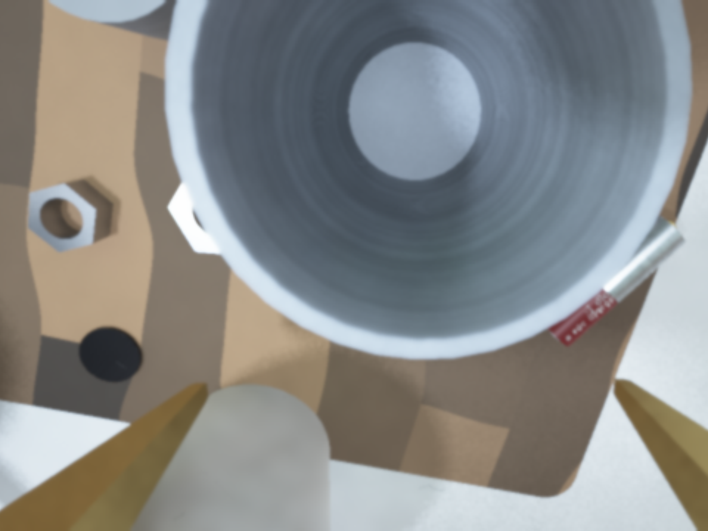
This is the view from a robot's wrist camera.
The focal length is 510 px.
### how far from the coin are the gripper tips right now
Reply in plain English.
Distance is 11.3 cm.

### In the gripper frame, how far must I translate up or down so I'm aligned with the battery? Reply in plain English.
It's 2.0 cm up.

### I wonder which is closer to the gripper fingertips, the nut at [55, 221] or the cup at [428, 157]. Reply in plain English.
Closer one's the cup.

